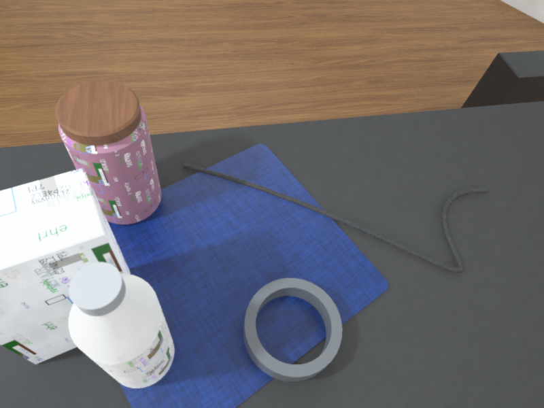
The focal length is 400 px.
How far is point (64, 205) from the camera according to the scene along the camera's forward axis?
26.5 centimetres

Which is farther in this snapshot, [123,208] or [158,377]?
[123,208]

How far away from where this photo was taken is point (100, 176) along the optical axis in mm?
377

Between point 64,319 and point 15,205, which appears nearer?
point 15,205

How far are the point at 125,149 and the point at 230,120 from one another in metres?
1.45

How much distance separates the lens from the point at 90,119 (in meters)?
0.34

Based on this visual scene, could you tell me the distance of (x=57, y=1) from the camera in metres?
2.10

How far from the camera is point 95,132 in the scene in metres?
0.34

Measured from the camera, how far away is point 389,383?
0.40 metres

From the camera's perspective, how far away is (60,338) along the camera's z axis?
1.147 feet

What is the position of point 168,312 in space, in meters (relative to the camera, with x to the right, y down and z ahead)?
(-0.106, 0.112, 0.408)

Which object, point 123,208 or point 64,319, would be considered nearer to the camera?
point 64,319

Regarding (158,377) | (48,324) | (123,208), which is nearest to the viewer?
(48,324)

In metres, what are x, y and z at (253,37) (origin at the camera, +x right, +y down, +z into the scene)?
(-0.100, -0.893, 2.121)

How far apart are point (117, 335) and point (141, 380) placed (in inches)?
4.22

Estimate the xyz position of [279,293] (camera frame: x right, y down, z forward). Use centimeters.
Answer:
(0.8, 9.5, 42.0)

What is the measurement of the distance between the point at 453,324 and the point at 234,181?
0.30m

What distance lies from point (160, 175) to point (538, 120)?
604mm

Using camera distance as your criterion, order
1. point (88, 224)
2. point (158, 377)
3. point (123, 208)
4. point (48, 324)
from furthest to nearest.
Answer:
point (123, 208), point (158, 377), point (48, 324), point (88, 224)

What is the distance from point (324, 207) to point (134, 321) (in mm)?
298

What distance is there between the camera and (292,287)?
1.356 feet

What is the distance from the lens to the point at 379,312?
0.44 meters

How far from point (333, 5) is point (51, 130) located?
173.6cm
